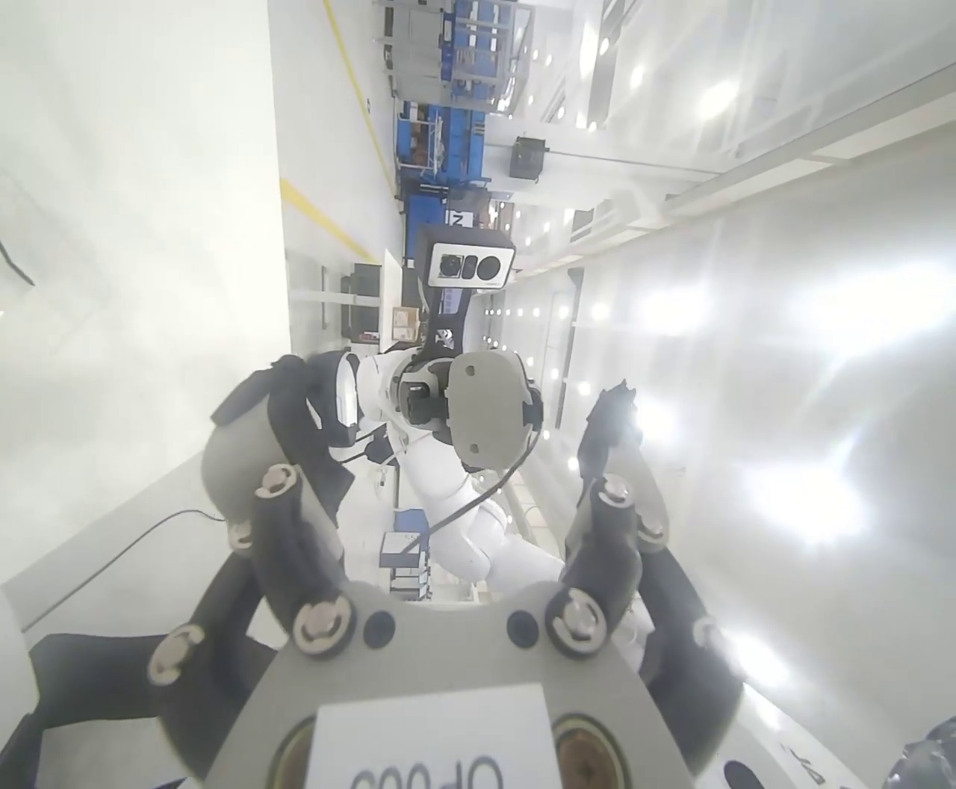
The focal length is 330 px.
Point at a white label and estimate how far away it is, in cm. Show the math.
Location: (489, 738)
Endpoints: (314, 736), (552, 736)
Apparent size = 552 - 314 = 238 px
Actual size ≈ 3.2 cm
Distance = focal length × actual size / apparent size = 330 × 3.2 / 238 = 4.4 cm
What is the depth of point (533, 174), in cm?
513.7
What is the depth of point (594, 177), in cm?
507.5
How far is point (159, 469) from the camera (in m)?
0.316
